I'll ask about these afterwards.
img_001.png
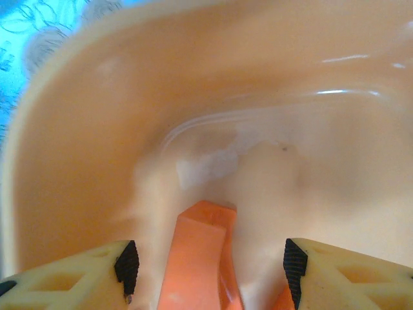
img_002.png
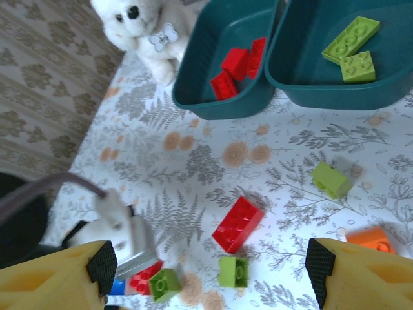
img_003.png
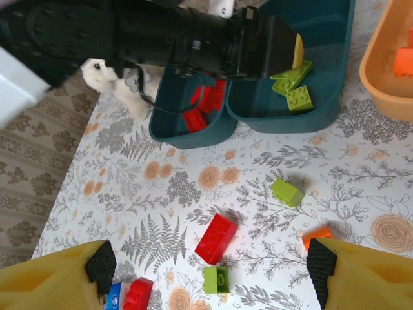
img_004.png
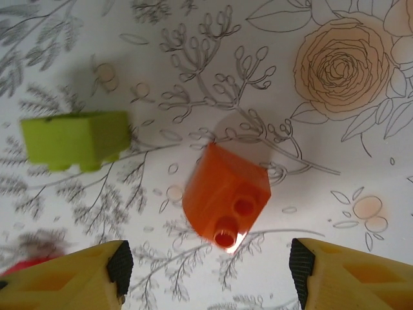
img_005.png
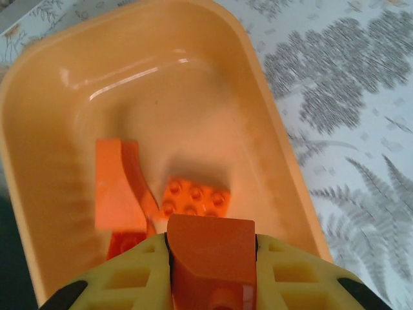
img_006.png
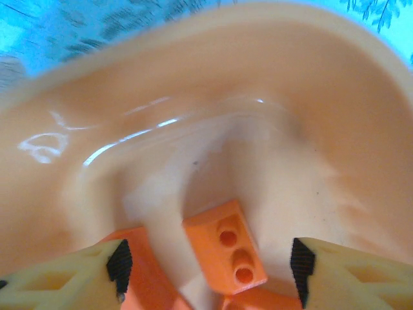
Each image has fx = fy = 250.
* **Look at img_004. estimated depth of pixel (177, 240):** 14.0cm.
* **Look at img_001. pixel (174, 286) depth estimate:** 9.6cm.
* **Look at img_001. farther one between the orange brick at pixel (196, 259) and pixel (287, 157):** Pixel (287, 157).
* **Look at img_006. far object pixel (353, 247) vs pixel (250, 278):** Pixel (353, 247).
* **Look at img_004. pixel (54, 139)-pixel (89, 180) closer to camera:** Pixel (54, 139).
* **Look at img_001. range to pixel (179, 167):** 11.9cm.
